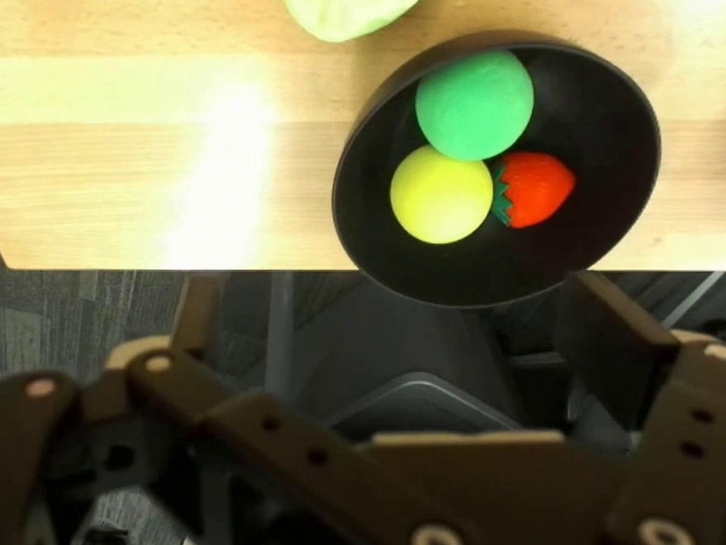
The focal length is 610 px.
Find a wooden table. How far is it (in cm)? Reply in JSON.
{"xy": [74, 163], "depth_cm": 39.6}
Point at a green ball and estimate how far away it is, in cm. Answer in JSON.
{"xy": [474, 103], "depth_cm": 29.5}
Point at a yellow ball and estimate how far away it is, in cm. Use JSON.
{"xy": [440, 196], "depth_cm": 33.6}
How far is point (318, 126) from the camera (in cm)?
36.9
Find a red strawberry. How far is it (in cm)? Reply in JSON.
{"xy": [539, 189], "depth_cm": 35.0}
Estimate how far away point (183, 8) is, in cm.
32.8
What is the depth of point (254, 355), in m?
1.547
